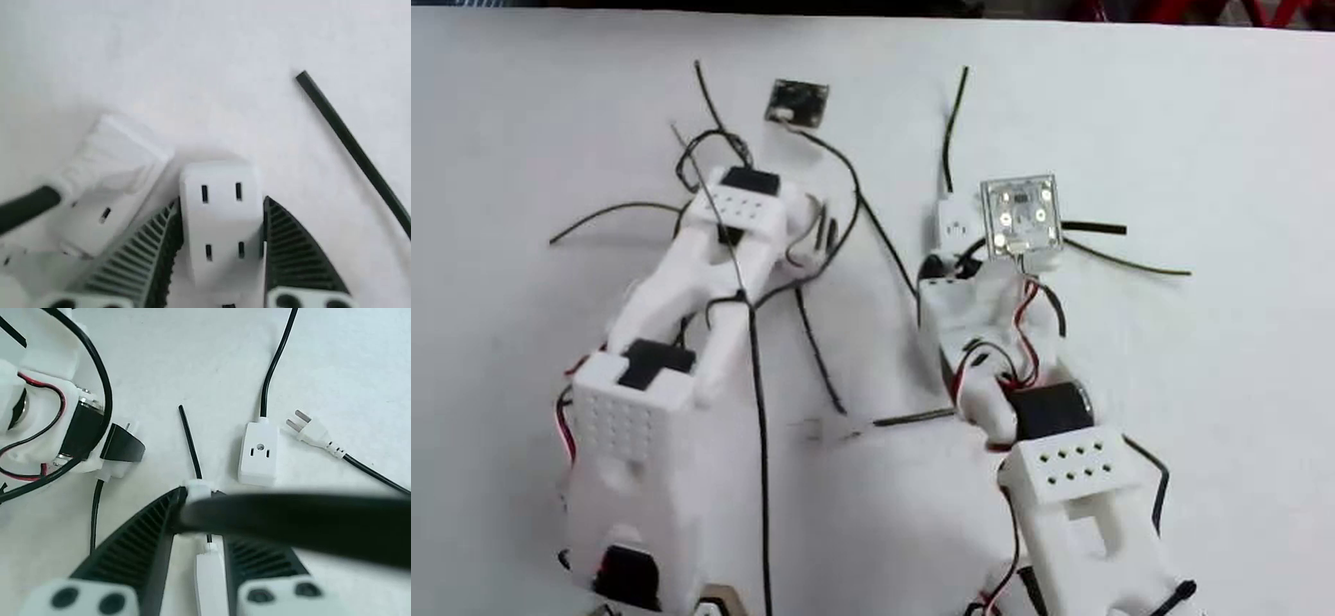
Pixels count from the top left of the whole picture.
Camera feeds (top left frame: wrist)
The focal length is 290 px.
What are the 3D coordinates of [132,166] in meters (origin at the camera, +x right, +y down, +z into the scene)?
(-0.026, 0.006, 0.114)

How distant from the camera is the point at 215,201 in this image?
10.4 cm

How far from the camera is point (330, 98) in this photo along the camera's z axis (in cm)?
11.9

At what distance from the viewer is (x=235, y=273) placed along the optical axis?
0.109 metres

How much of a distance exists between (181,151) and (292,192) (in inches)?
1.99

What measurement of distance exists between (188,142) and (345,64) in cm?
7.1

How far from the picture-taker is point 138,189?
116 millimetres

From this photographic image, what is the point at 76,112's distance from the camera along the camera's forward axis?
120 mm

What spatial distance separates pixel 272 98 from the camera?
0.120m

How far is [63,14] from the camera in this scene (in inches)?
4.47

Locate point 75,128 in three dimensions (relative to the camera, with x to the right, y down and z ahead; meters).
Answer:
(-0.051, -0.009, 0.121)

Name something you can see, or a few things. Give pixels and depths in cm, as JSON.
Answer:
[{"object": "white socket block", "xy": [221, 225], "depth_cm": 10.5}]

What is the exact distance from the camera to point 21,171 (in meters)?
0.124

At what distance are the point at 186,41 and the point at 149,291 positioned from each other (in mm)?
90

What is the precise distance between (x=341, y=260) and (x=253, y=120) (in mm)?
74
